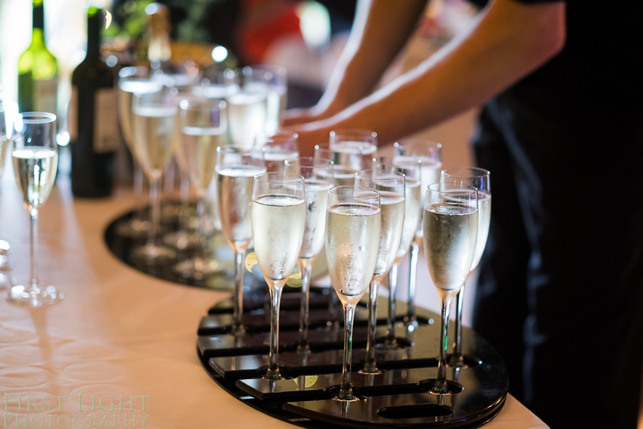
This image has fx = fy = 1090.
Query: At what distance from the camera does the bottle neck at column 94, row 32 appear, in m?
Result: The bottle neck at column 94, row 32 sits about 1.610 m away.
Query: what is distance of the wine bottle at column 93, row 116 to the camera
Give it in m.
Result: Roughly 1.651 m from the viewpoint.
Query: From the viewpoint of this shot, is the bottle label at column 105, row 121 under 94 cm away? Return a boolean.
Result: false
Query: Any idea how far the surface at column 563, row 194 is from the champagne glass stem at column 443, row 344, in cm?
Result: That's roughly 59.1 cm.
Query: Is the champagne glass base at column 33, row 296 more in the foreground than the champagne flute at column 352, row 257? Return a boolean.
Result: false
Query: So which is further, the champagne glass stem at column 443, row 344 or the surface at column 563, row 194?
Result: It would be the surface at column 563, row 194.
